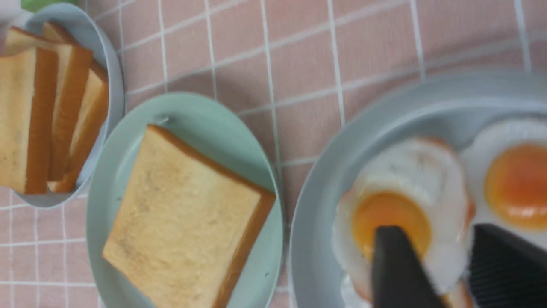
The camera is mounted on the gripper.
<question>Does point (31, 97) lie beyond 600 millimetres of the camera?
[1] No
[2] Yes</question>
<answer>[1] No</answer>
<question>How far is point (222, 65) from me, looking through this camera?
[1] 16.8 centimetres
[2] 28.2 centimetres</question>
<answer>[2] 28.2 centimetres</answer>
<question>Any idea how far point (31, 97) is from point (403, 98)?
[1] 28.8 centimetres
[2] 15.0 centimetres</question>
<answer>[1] 28.8 centimetres</answer>
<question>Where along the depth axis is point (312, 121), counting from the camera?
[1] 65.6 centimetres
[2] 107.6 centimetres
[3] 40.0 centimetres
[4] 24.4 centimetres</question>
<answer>[4] 24.4 centimetres</answer>
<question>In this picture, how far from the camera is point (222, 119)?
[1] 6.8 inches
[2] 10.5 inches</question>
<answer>[2] 10.5 inches</answer>
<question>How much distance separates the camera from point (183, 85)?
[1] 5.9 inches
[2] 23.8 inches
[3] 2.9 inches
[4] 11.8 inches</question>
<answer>[4] 11.8 inches</answer>
